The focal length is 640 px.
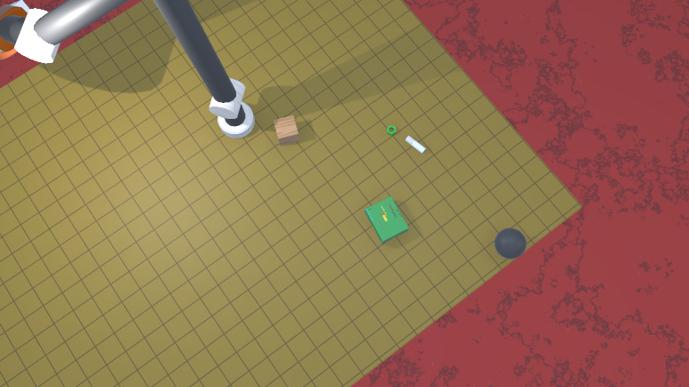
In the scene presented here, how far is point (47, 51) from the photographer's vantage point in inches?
41.48

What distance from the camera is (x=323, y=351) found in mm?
1362

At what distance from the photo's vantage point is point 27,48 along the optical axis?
1.048 meters

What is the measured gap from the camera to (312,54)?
1543 mm

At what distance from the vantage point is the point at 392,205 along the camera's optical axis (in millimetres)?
1416

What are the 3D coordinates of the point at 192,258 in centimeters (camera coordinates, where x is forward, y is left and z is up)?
(141.2, 33.5, -14.3)

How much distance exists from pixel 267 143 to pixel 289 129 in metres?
0.072

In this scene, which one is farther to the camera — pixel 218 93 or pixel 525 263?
pixel 525 263

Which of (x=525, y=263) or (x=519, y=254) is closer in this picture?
(x=519, y=254)

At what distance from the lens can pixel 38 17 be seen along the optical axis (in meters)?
1.051

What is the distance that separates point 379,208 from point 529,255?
110.7cm

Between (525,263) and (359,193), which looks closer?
(359,193)

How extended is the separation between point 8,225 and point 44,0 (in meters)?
1.525

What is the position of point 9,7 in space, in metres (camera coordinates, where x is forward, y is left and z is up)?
(1.163, 0.613, 0.340)

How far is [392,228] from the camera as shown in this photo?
1.403 m

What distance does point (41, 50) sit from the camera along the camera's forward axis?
3.430ft

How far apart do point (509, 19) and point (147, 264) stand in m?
1.819
